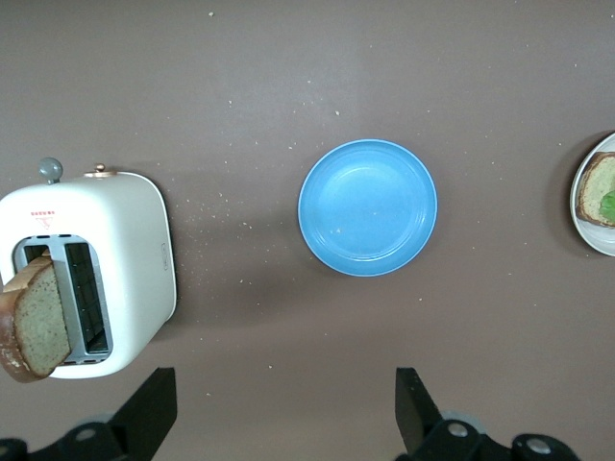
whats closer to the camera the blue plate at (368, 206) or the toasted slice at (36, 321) toasted slice
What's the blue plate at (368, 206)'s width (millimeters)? 200
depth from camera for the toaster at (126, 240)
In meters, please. 0.407
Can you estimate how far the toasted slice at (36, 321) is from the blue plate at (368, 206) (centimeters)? 41.7
